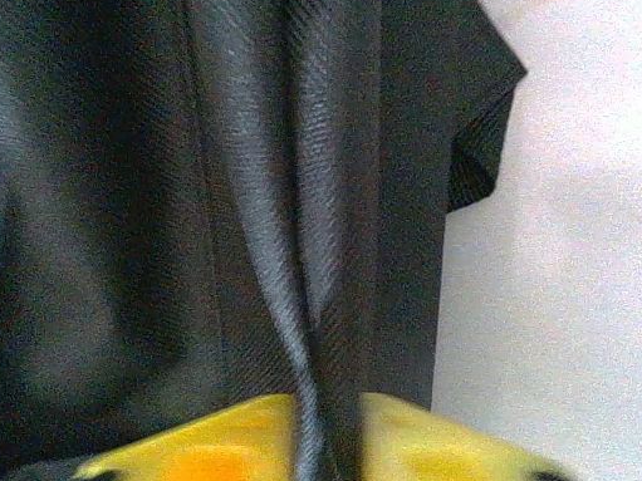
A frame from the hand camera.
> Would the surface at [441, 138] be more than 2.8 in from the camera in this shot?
yes
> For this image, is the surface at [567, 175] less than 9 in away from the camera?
yes
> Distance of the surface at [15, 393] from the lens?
6.2 in
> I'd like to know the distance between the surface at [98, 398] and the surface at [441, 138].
5.2 in
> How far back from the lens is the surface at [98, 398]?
6.2 in
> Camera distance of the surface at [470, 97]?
5.5 in
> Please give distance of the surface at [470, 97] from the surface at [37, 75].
4.5 in
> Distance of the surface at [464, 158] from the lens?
5.8 in
